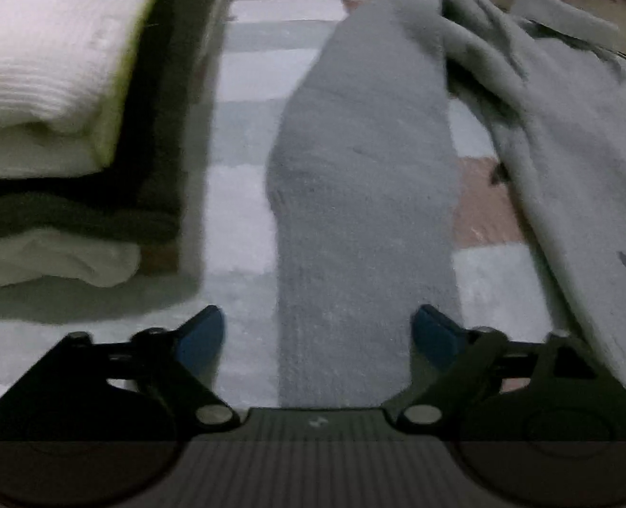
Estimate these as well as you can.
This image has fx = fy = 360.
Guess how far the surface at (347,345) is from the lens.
approximately 147 mm
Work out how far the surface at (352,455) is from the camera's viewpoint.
approximately 54 mm
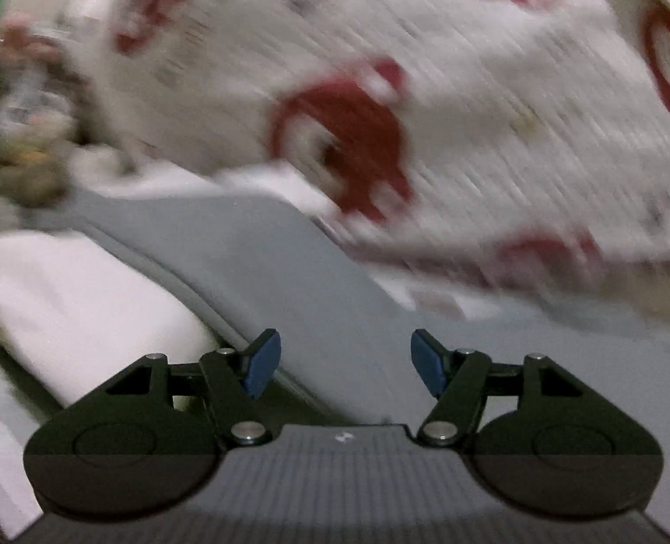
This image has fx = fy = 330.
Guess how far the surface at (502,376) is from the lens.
approximately 86 mm
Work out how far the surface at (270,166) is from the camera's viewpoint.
approximately 455 mm
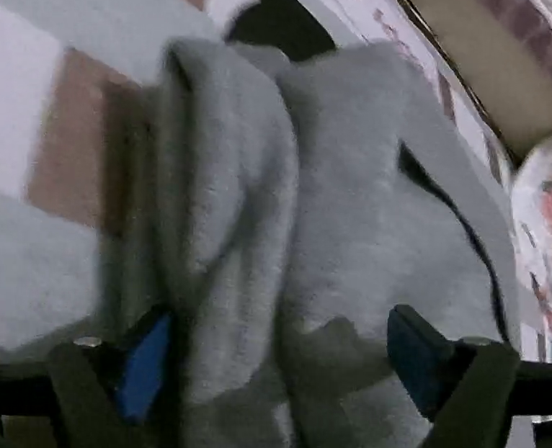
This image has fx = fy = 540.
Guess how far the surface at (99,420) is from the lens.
approximately 75 mm
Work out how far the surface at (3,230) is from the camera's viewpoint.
approximately 144 mm
